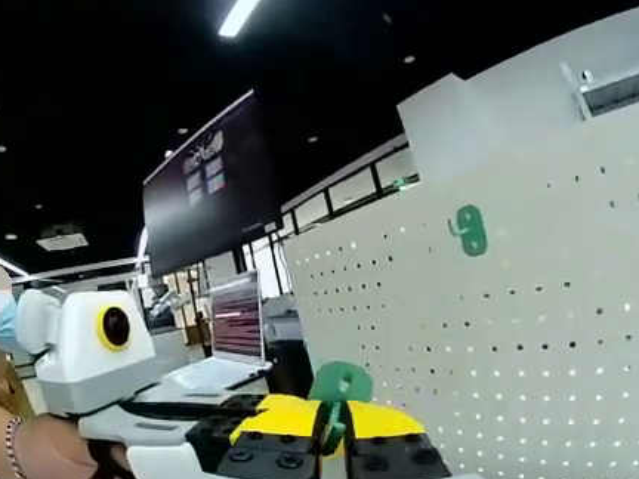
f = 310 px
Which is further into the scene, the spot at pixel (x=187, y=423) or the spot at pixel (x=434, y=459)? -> The spot at pixel (x=187, y=423) is the more distant one.
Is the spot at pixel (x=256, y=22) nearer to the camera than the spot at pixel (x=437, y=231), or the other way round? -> That's the spot at pixel (x=437, y=231).
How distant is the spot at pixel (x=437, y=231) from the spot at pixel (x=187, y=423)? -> Best guess: 258 mm.
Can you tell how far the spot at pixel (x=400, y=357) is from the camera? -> I'd say 335 mm.
